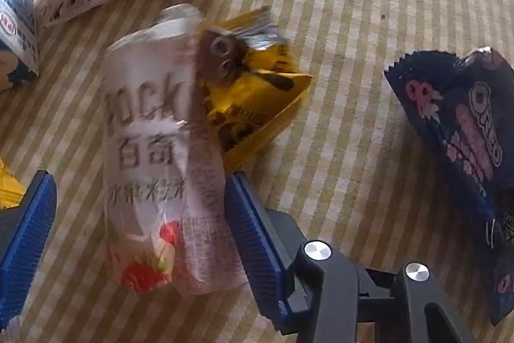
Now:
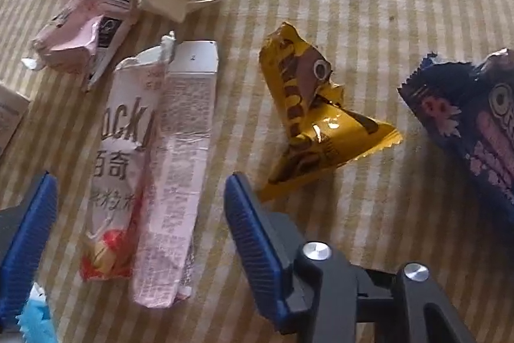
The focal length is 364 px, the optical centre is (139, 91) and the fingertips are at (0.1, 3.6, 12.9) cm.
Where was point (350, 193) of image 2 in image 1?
[326, 168]
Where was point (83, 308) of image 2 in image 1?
[64, 263]
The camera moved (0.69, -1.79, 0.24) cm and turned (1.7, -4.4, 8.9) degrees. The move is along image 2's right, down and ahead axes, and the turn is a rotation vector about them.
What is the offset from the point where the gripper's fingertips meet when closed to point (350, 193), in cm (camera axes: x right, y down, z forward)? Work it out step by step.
Match in image 1: (326, 168)
Lens distortion: too large to triangulate
Depth: about 12.1 cm
Right of the camera: about 8.3 cm
Down from the camera: about 4.0 cm
Offset = (right, down, depth) - fingertips = (8.3, 4.0, 12.1) - (0.1, 3.6, 12.9) = (8.2, 0.4, -0.8) cm
Is that point where the fingertips would close? no
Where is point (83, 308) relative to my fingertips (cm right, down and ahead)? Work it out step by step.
Match in image 1: (64, 263)
Lens distortion: too large to triangulate
Depth: about 14.5 cm
Right of the camera: about -2.6 cm
Down from the camera: about 10.0 cm
Offset = (right, down, depth) - fingertips = (-2.6, 10.0, 14.5) - (0.1, 3.6, 12.9) = (-2.7, 6.4, 1.6) cm
Is that point where the fingertips would close? no
